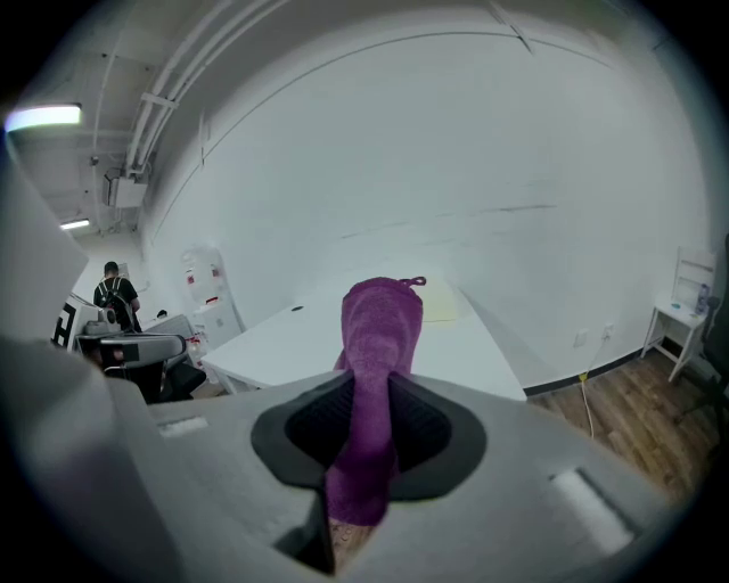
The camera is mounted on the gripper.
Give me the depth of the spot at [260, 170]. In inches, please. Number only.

34.0

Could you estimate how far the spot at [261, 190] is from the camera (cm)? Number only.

89.8

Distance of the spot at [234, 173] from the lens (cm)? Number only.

93.2

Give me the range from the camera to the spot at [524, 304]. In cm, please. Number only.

64.3

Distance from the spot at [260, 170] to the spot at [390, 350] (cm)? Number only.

129.3

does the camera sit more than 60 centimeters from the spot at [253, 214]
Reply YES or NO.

YES

